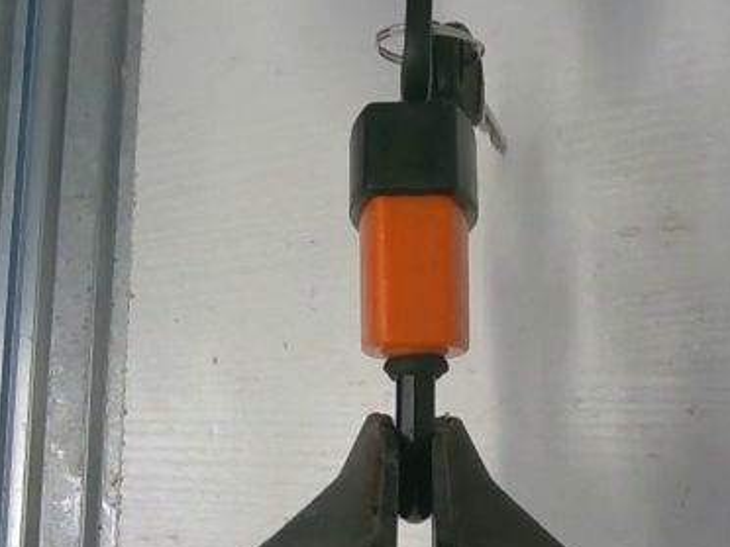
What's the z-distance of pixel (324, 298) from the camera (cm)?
27.1 cm
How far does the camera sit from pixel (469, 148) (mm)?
133 mm
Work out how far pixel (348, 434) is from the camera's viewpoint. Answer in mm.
258 mm
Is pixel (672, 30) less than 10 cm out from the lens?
no
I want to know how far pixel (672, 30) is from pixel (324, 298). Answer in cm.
14.4 cm
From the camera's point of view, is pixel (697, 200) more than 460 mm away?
no
